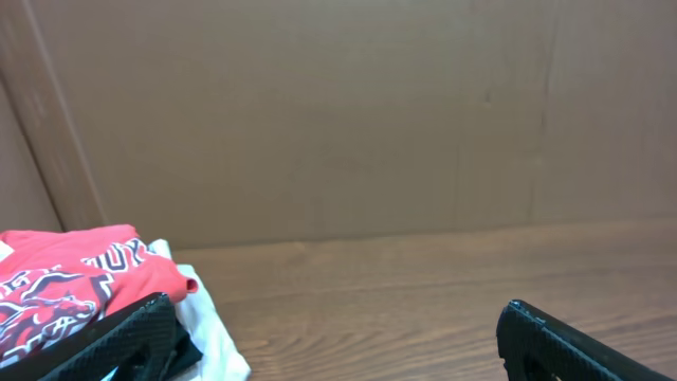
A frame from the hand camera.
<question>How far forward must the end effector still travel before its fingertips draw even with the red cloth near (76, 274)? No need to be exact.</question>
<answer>about 170 millimeters</answer>
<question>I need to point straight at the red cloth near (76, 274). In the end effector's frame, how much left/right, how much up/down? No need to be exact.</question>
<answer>left by 236 millimeters, down by 130 millimeters</answer>
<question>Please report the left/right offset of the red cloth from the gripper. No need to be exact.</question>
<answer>left by 236 millimeters</answer>
